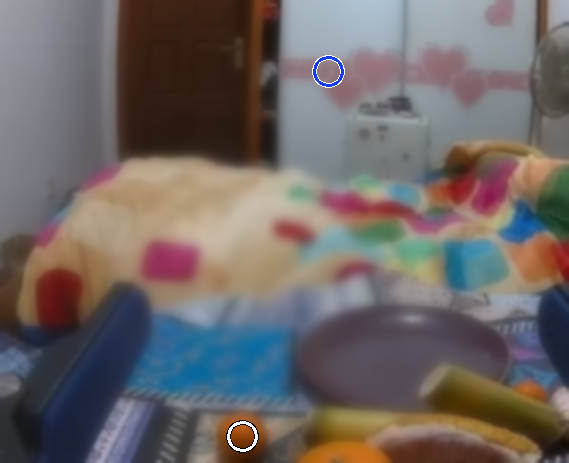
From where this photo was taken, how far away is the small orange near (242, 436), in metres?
0.31
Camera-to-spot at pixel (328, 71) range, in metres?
2.17
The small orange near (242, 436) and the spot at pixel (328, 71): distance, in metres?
2.08
